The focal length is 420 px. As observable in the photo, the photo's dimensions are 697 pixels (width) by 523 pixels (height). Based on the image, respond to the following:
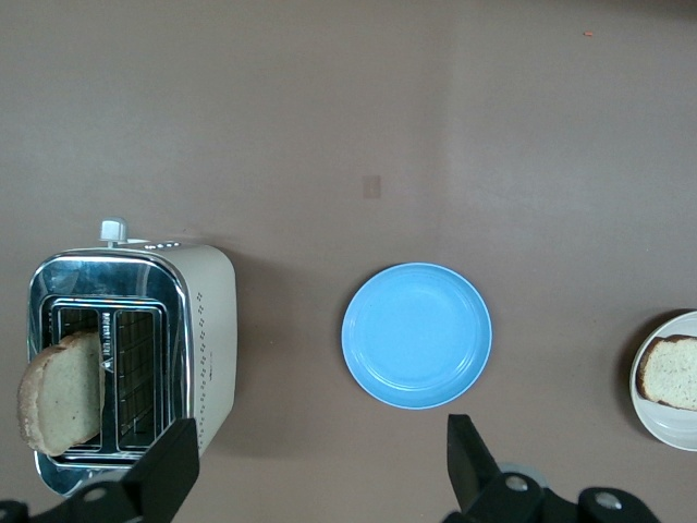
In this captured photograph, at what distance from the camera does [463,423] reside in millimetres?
139

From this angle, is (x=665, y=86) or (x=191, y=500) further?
(x=191, y=500)

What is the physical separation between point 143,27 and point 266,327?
420mm

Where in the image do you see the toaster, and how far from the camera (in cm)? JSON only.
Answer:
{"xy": [202, 327], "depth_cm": 42.8}

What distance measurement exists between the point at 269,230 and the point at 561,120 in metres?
0.413

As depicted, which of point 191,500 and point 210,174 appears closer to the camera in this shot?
point 210,174

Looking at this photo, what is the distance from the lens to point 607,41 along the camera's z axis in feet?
1.783

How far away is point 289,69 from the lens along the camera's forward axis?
0.543 metres

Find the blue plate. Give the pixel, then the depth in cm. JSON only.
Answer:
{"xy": [416, 333], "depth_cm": 57.4}

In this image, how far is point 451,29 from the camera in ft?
1.772

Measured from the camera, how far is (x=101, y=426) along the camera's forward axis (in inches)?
15.86

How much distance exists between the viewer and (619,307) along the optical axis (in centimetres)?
57.9

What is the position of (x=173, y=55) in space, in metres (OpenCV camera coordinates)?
(-0.230, -0.273, 0.540)

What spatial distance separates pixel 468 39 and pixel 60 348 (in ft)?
1.894

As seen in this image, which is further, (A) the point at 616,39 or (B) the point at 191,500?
(B) the point at 191,500

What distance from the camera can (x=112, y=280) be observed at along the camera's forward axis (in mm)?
385

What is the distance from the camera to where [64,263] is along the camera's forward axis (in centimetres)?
38.5

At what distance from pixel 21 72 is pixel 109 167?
0.523ft

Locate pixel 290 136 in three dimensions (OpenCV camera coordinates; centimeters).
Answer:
(-8.1, -17.0, 55.3)
